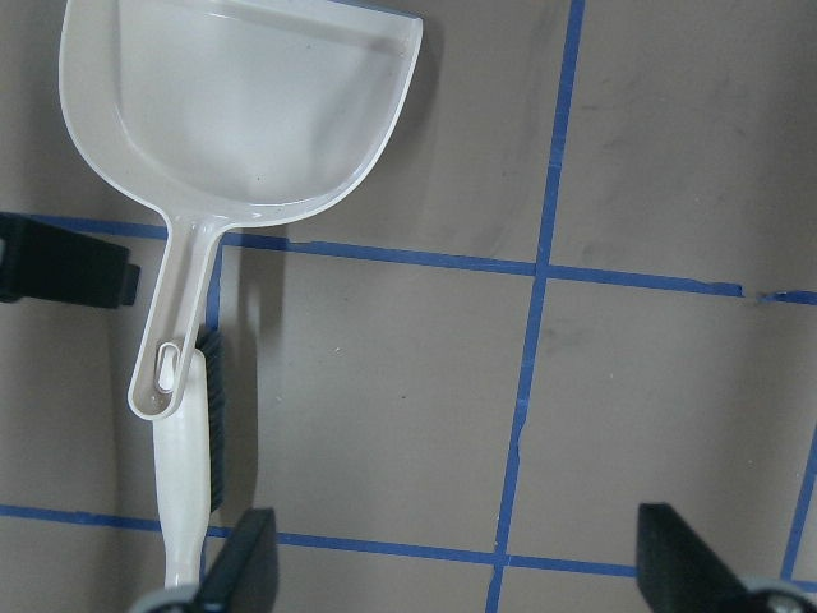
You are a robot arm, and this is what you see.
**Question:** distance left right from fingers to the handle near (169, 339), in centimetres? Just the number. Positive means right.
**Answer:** -16.5

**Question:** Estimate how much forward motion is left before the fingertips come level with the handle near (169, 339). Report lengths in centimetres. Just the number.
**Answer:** 21.5

